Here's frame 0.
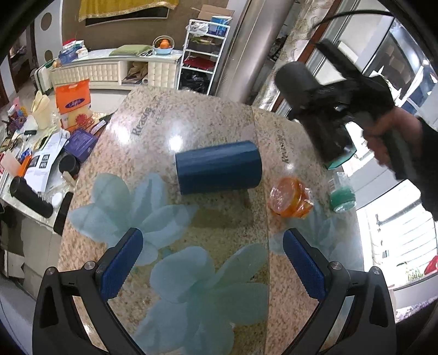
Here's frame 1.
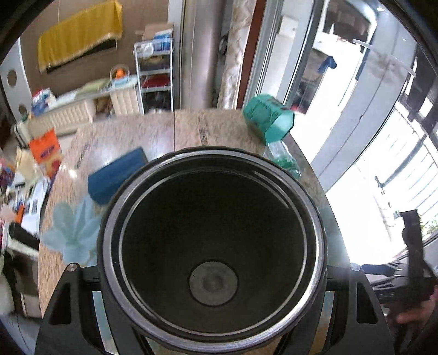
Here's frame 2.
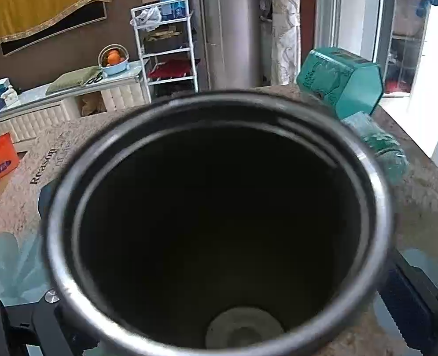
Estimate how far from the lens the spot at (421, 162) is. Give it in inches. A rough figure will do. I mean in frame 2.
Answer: Close to 11 inches.
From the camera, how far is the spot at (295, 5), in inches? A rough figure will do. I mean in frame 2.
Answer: Around 46 inches.
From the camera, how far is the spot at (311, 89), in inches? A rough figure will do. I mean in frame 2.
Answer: Around 14 inches.
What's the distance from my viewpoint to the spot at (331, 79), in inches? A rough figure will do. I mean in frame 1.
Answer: It's about 53 inches away.
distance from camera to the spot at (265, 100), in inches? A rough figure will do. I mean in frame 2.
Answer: About 3 inches.
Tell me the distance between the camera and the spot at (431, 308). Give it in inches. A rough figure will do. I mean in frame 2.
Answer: Somewhere near 2 inches.
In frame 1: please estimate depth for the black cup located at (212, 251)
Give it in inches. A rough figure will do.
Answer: The black cup located at (212, 251) sits about 5 inches away.
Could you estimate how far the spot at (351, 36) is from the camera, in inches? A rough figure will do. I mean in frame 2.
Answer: 52 inches.
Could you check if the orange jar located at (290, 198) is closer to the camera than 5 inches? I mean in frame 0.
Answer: no
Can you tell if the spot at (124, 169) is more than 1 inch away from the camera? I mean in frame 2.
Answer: yes
